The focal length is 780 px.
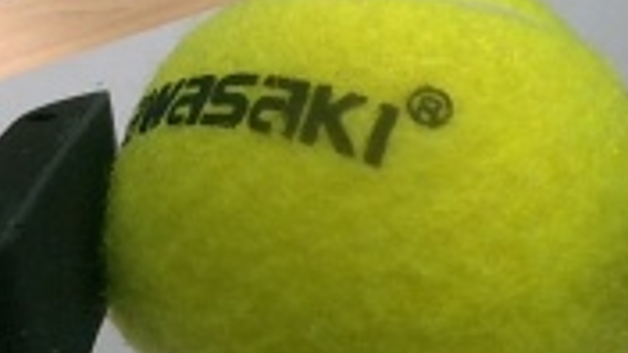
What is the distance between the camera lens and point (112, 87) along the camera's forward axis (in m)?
0.359

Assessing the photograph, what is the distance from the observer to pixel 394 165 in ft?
0.217

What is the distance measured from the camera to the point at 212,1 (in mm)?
466

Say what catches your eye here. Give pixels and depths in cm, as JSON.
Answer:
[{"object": "ball", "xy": [383, 222], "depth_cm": 6.6}]

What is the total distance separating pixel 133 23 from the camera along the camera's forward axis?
441 mm
